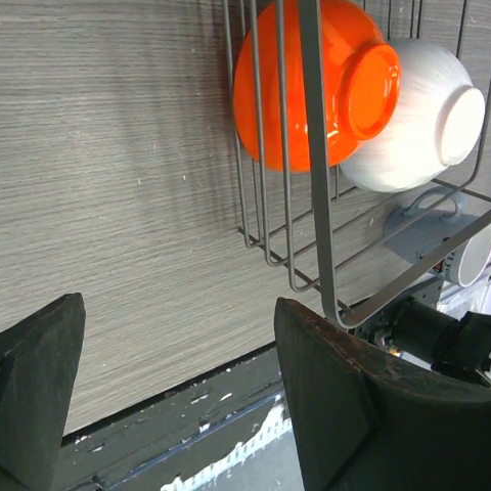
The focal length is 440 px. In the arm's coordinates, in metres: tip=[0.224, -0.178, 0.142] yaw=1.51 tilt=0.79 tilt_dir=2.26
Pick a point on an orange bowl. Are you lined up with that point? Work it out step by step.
Orange bowl: at (361, 60)
Spot straight below the gripper: (41, 212)
Gap right in the picture ~ 0.151 m
Gap up in the picture ~ 0.078 m
Picture right, in the arm's axes = (cos(yaw), sin(yaw)) = (cos(1.51), sin(1.51)) = (0.061, 0.998)
Picture up, in the arm's axes = (-sin(yaw), cos(yaw)) = (-0.998, 0.061)
Move = gap right * picture right + gap up * picture up = 0.151 * (0.061, 0.998) + 0.078 * (-0.998, 0.061) = (-0.069, 0.155) m
Goal = tip + move = (0.224, -0.178) + (-0.069, 0.155) = (0.155, -0.023) m
Length of the move = sqrt((-0.069)**2 + 0.155**2) = 0.170 m
Lined up (within 0.02 m)? 0.170 >= 0.02, so no
